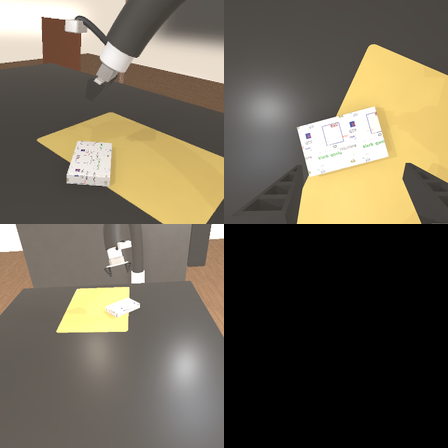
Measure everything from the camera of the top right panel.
From the lens, the box near (342, 141) is about 28.2 cm away.
The distance between the lens and the spot at pixel (375, 80) is 31.1 cm.
Relative to the camera, the spot at pixel (380, 187) sits at a depth of 30.3 cm.
In camera coordinates, the spot at pixel (342, 6) has a depth of 31.9 cm.
Between the spot at pixel (342, 6) and the box near (342, 141), the distance is 27.3 cm.
From the viewpoint of this photo, the spot at pixel (397, 188) is 30.2 cm away.
